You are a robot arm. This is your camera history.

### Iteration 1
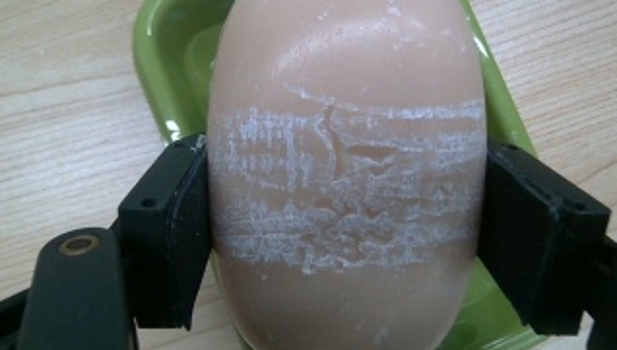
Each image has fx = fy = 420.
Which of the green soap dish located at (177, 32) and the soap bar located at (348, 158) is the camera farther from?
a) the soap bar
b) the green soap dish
b
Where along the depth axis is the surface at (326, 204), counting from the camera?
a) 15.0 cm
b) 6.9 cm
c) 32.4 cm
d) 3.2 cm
b
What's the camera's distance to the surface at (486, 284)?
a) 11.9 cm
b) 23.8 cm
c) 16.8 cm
a

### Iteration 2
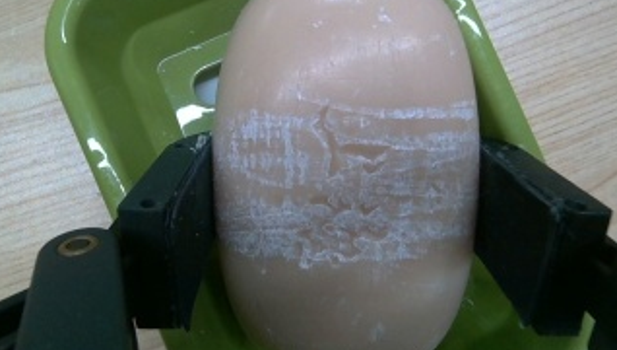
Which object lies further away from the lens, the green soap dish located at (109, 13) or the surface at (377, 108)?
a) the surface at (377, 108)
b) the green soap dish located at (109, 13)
b
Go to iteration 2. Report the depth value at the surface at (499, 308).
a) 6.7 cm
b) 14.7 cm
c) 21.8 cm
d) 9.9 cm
d
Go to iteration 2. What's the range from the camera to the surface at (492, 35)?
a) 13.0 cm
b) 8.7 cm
a
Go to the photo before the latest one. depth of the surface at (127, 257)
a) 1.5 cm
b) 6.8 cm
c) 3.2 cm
b
